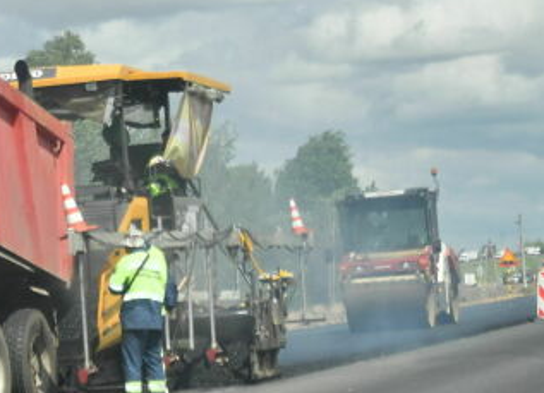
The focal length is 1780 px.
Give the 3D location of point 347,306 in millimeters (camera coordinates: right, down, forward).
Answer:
(1511, 2202, 35797)

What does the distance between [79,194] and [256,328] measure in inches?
93.2

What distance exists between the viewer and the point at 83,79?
1835 cm

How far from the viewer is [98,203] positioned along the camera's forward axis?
18.0m

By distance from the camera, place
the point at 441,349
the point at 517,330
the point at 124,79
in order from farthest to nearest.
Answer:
the point at 517,330 > the point at 441,349 > the point at 124,79

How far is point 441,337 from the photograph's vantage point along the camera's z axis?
98.8 ft

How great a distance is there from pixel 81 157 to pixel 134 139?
2.39 feet

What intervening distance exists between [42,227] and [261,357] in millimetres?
4210

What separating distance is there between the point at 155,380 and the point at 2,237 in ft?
5.88

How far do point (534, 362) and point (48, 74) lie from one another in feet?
22.4

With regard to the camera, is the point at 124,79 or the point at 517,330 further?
the point at 517,330

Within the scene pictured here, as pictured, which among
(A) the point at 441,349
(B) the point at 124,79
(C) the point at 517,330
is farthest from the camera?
(C) the point at 517,330

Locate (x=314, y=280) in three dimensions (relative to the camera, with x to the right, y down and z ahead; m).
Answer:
(0.97, 1.91, 40.50)

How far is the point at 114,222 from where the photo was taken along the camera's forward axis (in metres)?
17.9

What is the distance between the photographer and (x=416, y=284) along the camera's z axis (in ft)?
116

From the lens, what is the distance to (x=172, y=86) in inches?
740

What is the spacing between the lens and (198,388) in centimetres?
1897

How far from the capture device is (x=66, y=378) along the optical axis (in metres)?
16.9

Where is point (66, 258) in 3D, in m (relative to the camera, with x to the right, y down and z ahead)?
(-1.93, 0.58, 16.66)

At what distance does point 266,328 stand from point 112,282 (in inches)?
165

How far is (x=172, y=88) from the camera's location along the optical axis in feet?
61.8

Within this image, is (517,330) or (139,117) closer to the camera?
(139,117)
